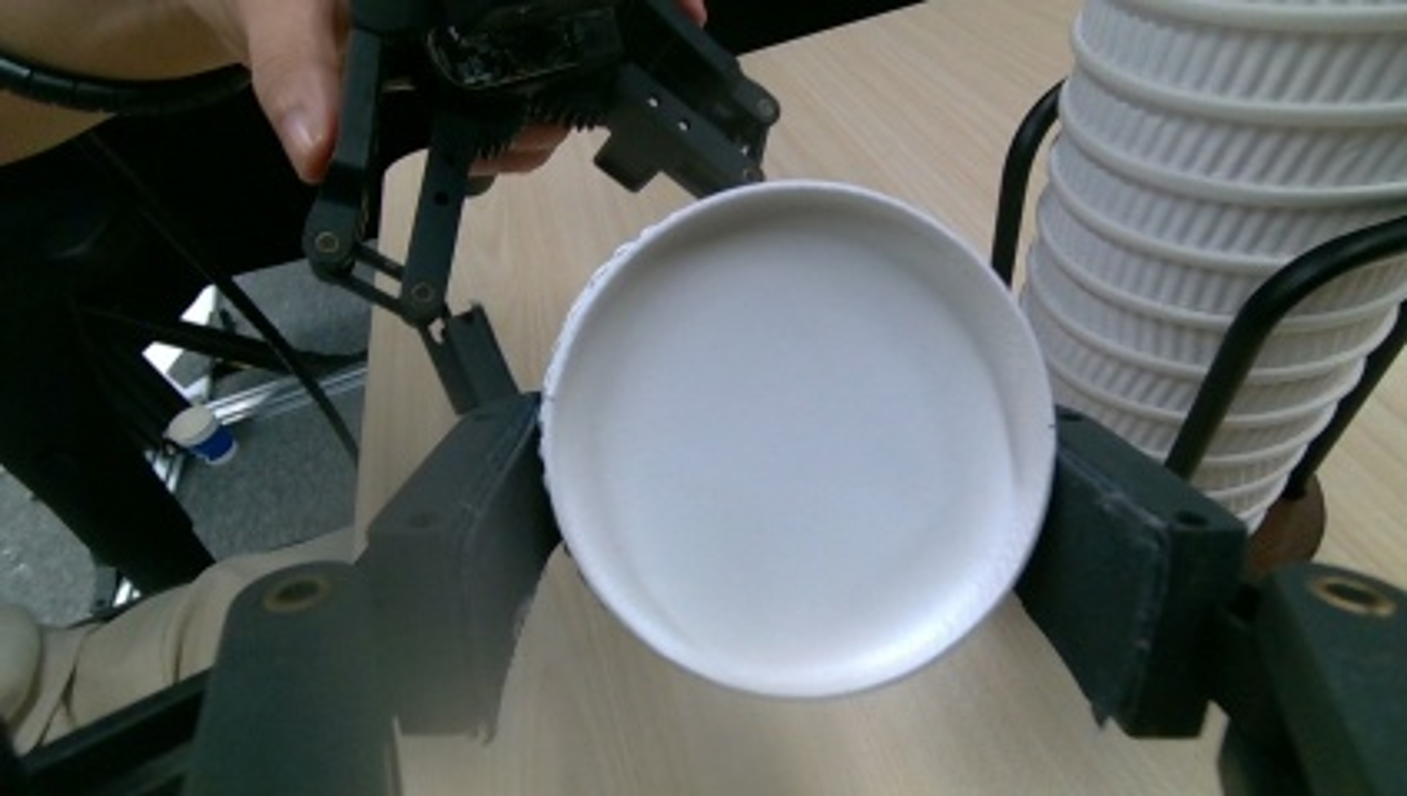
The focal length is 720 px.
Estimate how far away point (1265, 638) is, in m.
0.06
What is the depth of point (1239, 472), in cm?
18.0
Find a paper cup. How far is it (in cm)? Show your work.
Position in the image: (798, 409)
Endpoints: (617, 255), (980, 618)
Size in pixels = √((980 - 617)² + (618 - 255)²) = 513 px
Real size ≈ 5.7 cm
Distance from the camera = focal length · real size / size in pixels = 720 · 5.7 / 513 = 8.0 cm
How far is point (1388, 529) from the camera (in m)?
0.22
